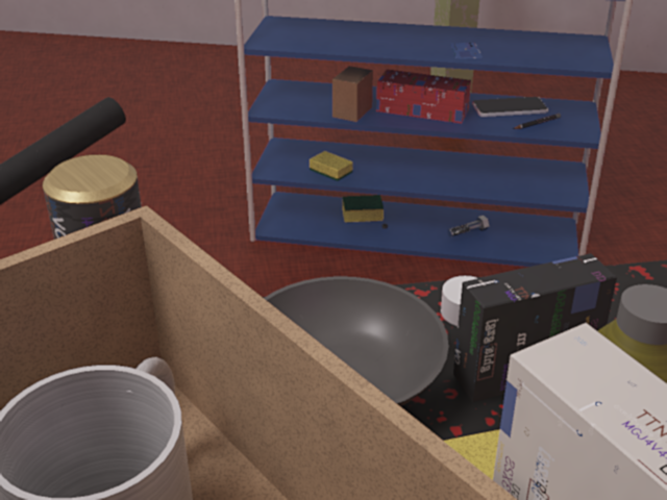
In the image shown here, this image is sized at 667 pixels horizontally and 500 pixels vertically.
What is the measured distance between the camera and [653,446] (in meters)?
0.28

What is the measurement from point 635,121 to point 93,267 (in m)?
2.40

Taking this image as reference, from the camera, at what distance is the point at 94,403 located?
443mm

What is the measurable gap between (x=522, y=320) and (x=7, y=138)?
2310 mm

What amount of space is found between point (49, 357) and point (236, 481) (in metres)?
0.13

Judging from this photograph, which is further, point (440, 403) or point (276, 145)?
point (276, 145)

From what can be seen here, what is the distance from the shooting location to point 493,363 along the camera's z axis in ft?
1.73

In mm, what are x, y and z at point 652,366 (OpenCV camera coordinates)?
(150, 55, 412)

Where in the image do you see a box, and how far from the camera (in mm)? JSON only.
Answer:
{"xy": [524, 316], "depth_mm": 514}

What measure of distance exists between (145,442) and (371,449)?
0.14m

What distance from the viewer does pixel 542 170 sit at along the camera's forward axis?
2023 millimetres

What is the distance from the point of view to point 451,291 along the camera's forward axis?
1.984ft

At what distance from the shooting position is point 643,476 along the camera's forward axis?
10.58 inches

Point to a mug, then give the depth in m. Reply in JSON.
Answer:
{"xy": [96, 436], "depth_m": 0.455}

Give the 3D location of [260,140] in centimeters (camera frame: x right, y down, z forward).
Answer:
(-21.1, -31.6, 252.4)

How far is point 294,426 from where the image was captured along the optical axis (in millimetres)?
434

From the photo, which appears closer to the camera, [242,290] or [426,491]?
[426,491]

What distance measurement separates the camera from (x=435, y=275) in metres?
1.96

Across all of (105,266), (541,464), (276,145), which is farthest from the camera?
(276,145)
